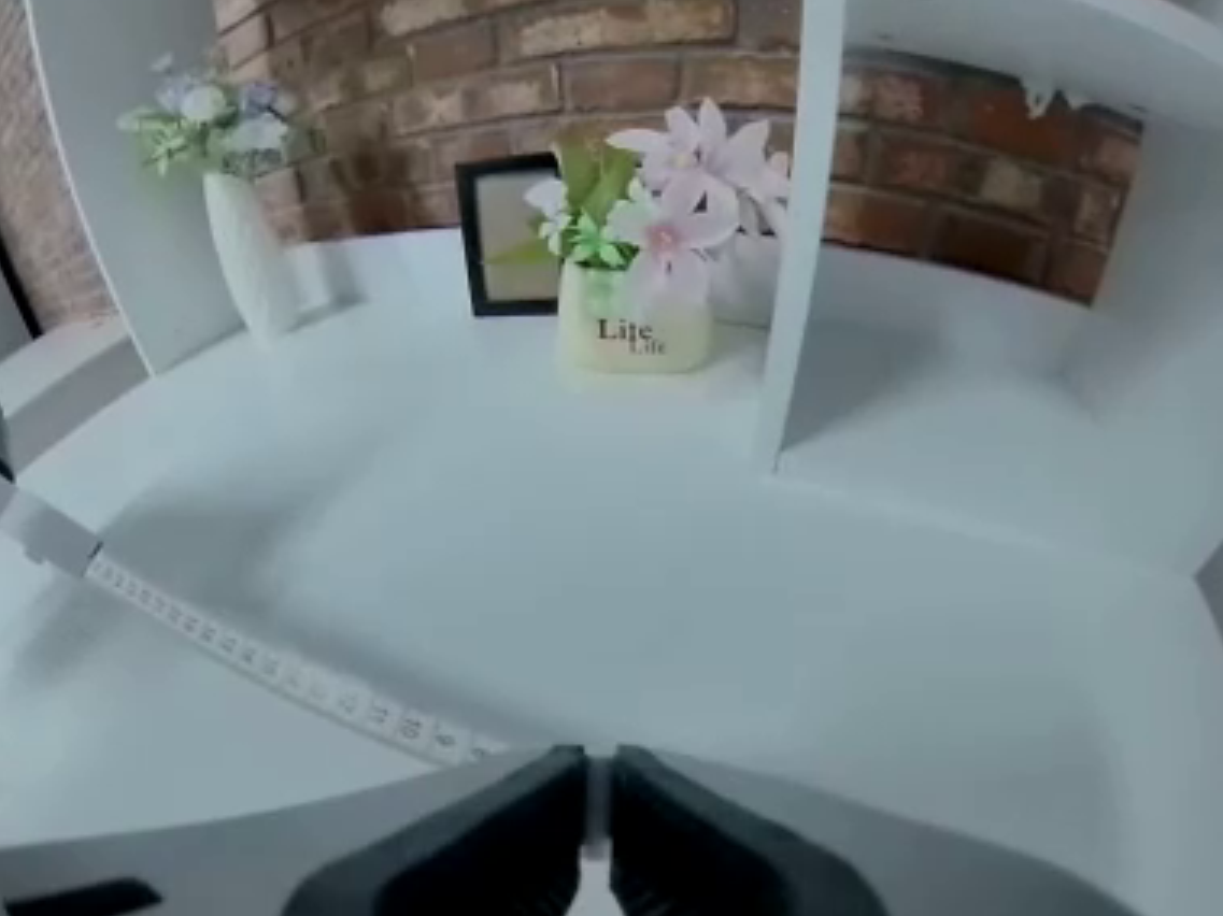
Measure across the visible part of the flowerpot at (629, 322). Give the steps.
True span: about 10.9 cm
Opposite edges: (560, 315), (708, 331)
Span in the image = sqrt((708 - 560)^2 + (331 - 315)^2) = 149 px
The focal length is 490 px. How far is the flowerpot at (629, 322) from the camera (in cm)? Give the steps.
Depth = focal length * true span / span in the image = 490 * 10.9 / 149 = 35.8 cm
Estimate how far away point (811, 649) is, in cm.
18.1
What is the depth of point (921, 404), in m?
0.292
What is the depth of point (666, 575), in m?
0.213
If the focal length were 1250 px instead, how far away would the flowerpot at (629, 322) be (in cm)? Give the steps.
Depth = focal length * true span / span in the image = 1250 * 10.9 / 149 = 91.4 cm
